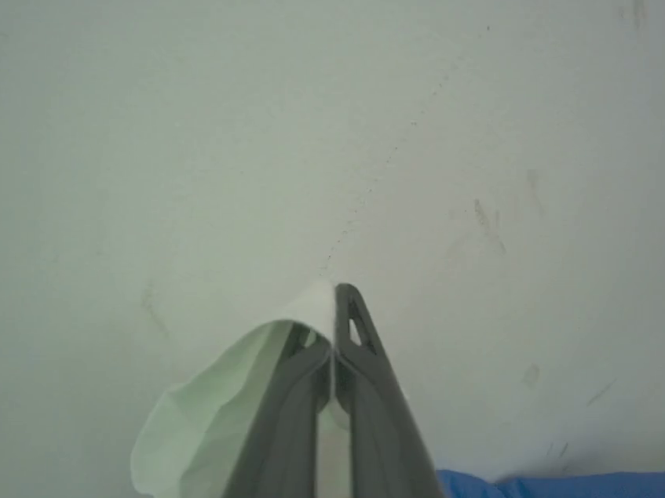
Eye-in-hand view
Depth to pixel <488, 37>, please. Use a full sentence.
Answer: The camera is separated from pixel <488, 37> by 0.159 m.
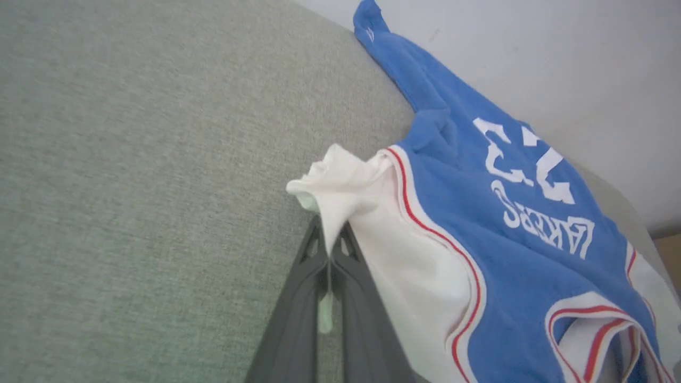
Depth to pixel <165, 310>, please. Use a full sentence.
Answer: The camera is separated from pixel <165, 310> by 0.106 m.
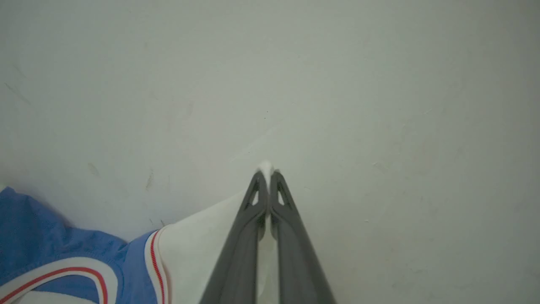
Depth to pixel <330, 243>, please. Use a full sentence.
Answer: The camera is separated from pixel <330, 243> by 0.183 m.
